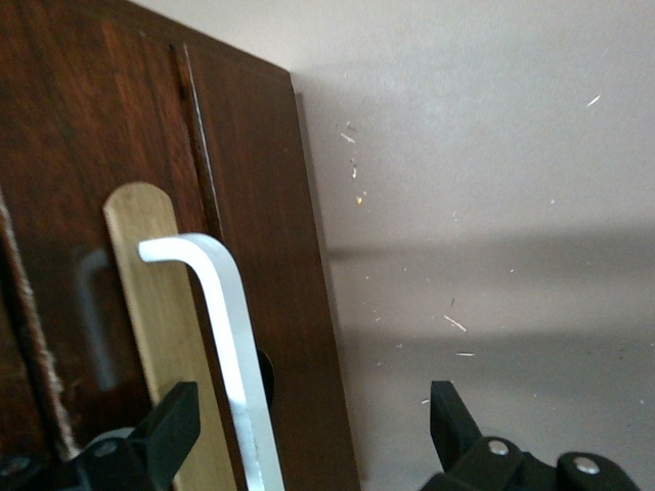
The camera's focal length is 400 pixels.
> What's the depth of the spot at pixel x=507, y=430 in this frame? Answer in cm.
about 26.5 cm
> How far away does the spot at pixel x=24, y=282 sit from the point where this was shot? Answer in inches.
about 4.2 in
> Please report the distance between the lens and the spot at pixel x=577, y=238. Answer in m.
about 0.227 m
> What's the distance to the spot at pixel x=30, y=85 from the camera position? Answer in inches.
about 4.5 in
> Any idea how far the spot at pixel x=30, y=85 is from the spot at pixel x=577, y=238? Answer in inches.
about 10.2 in
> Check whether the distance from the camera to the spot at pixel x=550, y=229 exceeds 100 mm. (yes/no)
yes
